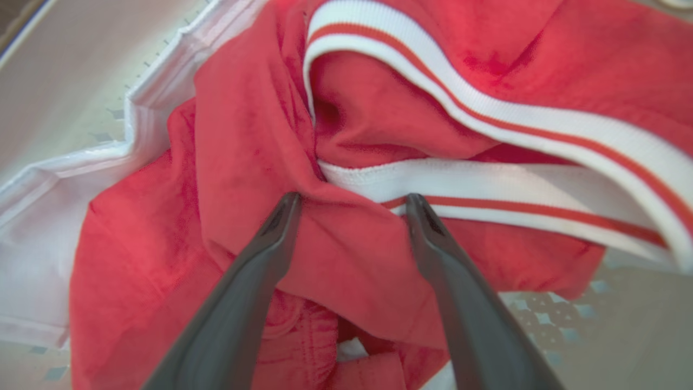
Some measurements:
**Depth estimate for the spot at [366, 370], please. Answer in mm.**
approximately 116 mm

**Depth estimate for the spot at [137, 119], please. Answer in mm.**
approximately 110 mm

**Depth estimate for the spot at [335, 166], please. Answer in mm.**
approximately 99 mm

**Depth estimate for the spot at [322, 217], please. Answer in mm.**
approximately 99 mm

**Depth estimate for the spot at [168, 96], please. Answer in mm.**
approximately 116 mm

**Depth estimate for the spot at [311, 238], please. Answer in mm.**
approximately 99 mm

